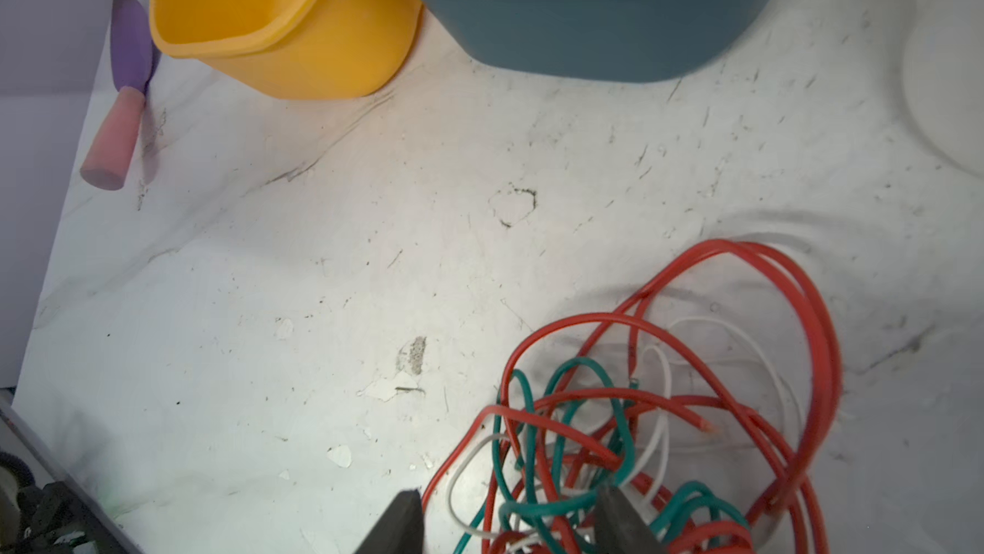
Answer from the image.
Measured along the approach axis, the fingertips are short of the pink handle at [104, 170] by 253 mm.
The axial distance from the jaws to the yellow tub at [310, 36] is 141 mm.
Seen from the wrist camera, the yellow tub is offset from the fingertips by 86 mm to the left.
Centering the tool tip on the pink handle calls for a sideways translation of 321 mm to the left.
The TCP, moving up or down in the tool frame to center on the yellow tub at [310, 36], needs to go 109 mm up.
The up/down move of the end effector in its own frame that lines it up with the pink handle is 36 mm up.
